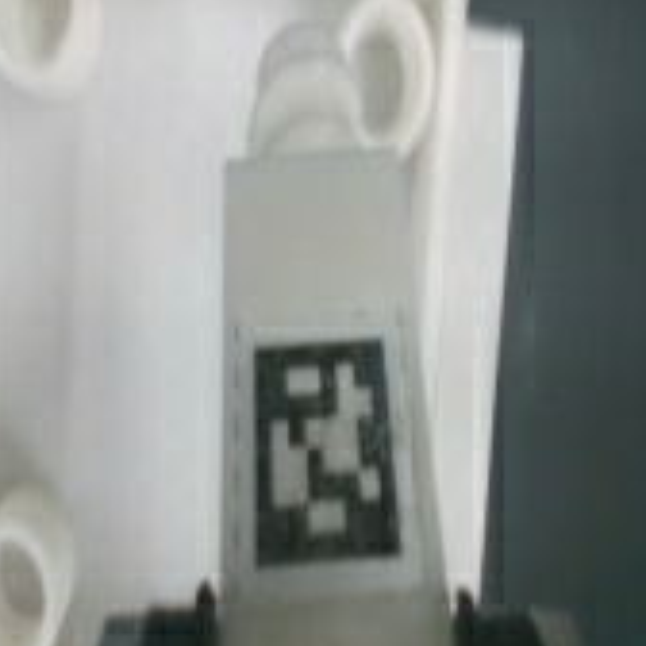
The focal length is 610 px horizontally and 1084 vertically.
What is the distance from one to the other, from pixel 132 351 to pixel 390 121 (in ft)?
0.35

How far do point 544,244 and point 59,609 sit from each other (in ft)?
0.64

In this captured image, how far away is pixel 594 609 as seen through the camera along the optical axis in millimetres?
256

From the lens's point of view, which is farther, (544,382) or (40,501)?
(544,382)

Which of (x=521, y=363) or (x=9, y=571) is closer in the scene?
(x=9, y=571)

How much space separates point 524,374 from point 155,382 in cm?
14.4

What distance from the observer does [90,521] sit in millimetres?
224

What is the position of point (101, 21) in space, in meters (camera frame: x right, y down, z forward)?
(-0.079, -0.061, 0.214)

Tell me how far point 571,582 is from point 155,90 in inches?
7.77

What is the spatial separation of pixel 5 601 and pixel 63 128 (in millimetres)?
98

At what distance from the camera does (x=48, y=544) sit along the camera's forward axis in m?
0.20

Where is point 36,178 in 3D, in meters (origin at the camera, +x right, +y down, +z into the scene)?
(-0.102, -0.029, 0.213)

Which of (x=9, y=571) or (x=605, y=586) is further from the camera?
(x=605, y=586)

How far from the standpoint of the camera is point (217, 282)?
0.23 metres

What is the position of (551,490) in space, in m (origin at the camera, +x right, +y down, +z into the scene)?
(0.092, 0.038, 0.250)

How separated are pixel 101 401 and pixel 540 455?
17.1 cm

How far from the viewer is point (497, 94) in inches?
9.30

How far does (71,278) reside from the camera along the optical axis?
0.22 m

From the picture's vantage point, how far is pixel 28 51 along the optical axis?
7.94 inches

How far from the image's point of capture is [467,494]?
8.48 inches

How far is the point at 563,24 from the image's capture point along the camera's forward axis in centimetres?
23.9
